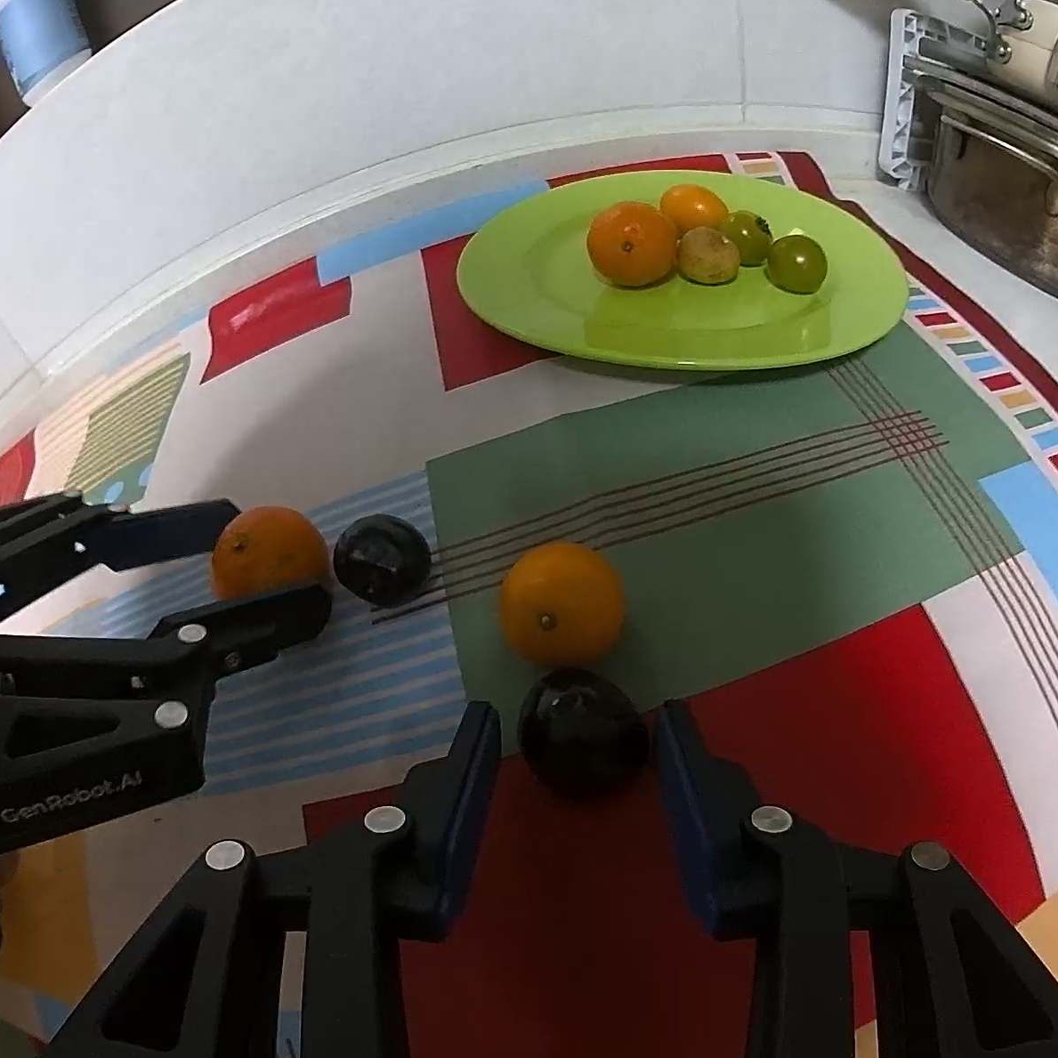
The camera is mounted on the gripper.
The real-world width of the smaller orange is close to 2.9 cm.
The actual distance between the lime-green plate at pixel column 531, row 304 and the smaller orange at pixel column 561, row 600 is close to 15.5 cm.
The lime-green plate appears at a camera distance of 21.7 cm.
